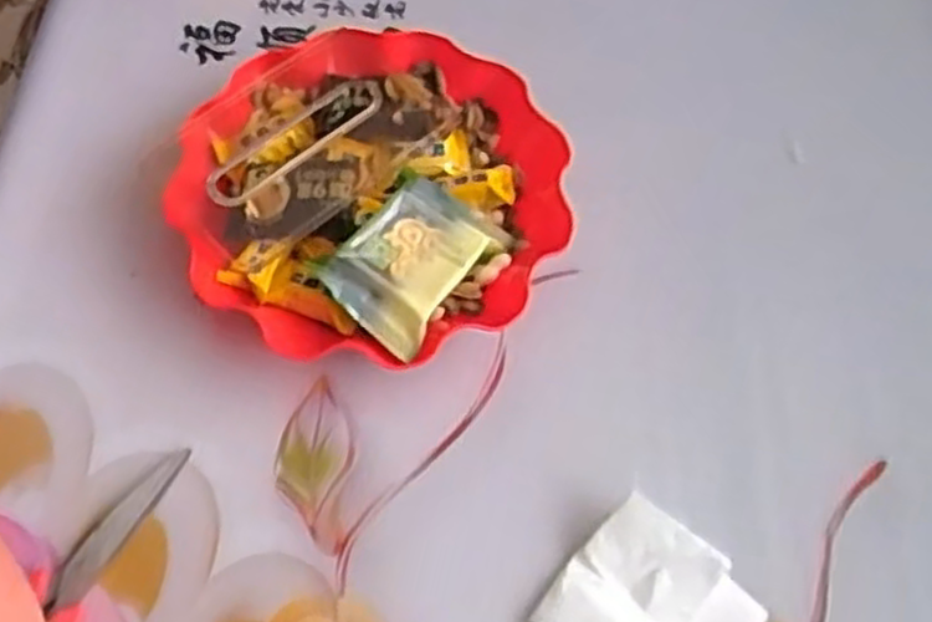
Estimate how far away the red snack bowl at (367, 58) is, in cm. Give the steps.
Edges: (163, 208), (571, 208)
Physical size ≈ 25.3 cm
Size in pixels = 571 - 163 = 408 px
Focal length ≈ 950 px
Distance from the camera = focal length × physical size / size in pixels = 950 × 25.3 / 408 = 58.9 cm
